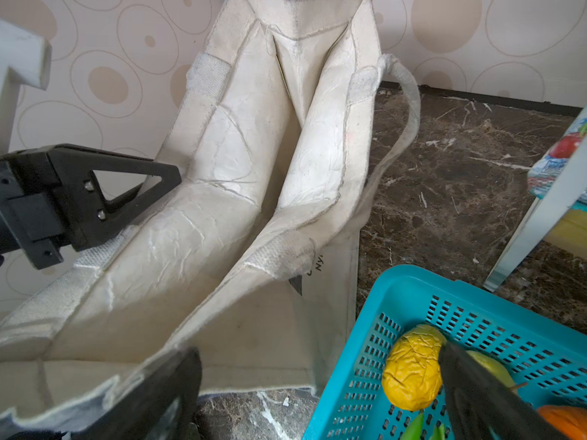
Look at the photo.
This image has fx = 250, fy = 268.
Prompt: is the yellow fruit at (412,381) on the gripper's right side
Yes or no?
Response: Yes

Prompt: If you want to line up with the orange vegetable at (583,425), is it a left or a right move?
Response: right

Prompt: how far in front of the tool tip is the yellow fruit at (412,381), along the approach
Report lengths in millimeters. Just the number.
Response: 85

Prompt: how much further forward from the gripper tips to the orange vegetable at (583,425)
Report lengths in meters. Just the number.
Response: 0.039

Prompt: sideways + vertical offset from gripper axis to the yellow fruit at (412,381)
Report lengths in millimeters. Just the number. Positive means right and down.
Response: 92, 155

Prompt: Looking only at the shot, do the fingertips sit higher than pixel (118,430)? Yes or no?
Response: Yes

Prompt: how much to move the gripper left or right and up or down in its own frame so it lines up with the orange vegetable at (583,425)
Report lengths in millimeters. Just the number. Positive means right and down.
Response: 206, 133

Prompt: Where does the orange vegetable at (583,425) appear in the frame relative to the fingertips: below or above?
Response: Below

